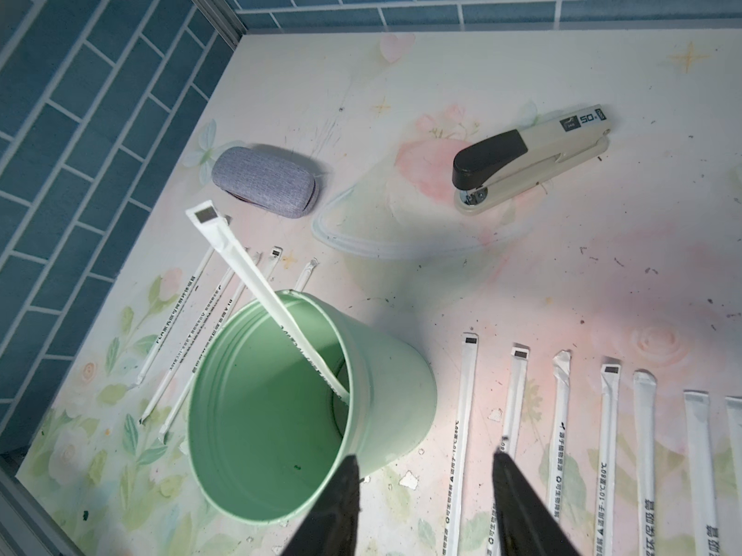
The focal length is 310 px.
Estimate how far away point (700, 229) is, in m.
0.267
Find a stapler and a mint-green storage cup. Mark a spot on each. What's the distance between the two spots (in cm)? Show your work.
Stapler: at (516, 159), depth ≈ 28.2 cm
Mint-green storage cup: at (272, 429), depth ≈ 22.2 cm
Difference in the image plane ≈ 27.9 cm
Depth difference = 28.2 − 22.2 = 6.0 cm
Distance = √(difference in the image plane² + depth difference²) = √(27.9² + 6.0²) = 28.5 cm
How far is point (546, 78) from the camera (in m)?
0.352
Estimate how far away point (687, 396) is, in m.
0.239
